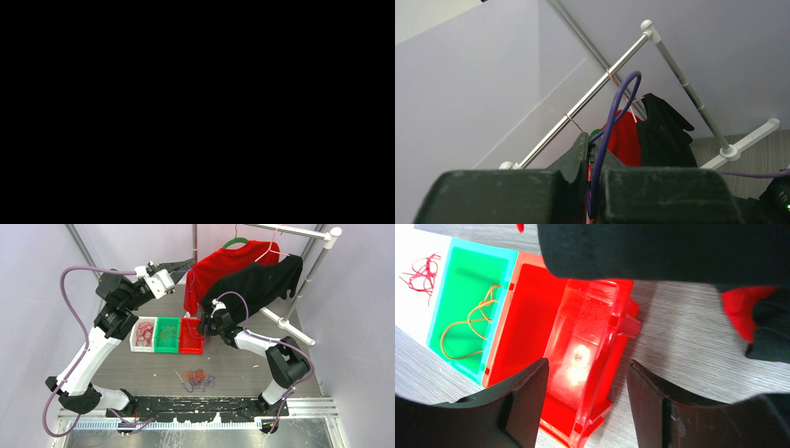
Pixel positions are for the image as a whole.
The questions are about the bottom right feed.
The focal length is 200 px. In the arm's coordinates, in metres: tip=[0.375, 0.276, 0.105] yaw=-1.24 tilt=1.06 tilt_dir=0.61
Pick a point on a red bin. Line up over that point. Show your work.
Red bin: at (530, 317)
Where the gripper would land: (591, 362)
Error right in the image ≈ -0.087 m
Error up in the image ≈ 0.050 m
Image right, in the arm's axes = (cos(yaw), sin(yaw)) = (cos(-1.24), sin(-1.24)) = (0.325, -0.946)
Image up, in the arm's axes = (-sin(yaw), cos(yaw)) = (0.946, 0.325)
Move = error right × image right + error up × image up = -0.087 × (0.325, -0.946) + 0.050 × (0.946, 0.325) = (0.019, 0.099) m
New position = tip + move = (0.375, 0.276) + (0.019, 0.099) = (0.394, 0.375) m
Length of the move = √(0.019² + 0.099²) = 0.101 m
Lined up to begin with (within 0.02 m)? 0.101 ≥ 0.02, so no
